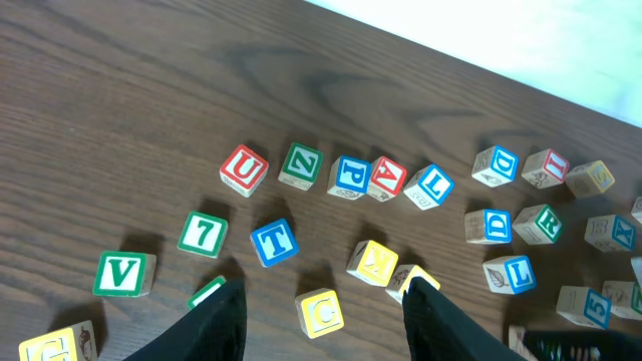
To line the green-lettered block at x=202, y=240 up horizontally with the yellow-faced cube at x=317, y=302 in the image, which way should it slide, right or left?
[A] left
[B] right
=> [B]
To slide the small wooden cube at x=583, y=305 away from the yellow-faced cube at x=317, y=302, which way do I push it, left or right, from the camera's view?
[A] right
[B] left
=> [A]
Measuring in pixels up from the bottom edge of the photo, is the green-lettered block at x=202, y=240 at a lesser height than the yellow-faced cube at x=317, y=302?
[A] yes
[B] no
=> [B]
Would a robot that believes the green-lettered block at x=202, y=240 is further left than the small wooden cube at x=583, y=305 in this view be mistaken?
[A] no
[B] yes
=> [A]
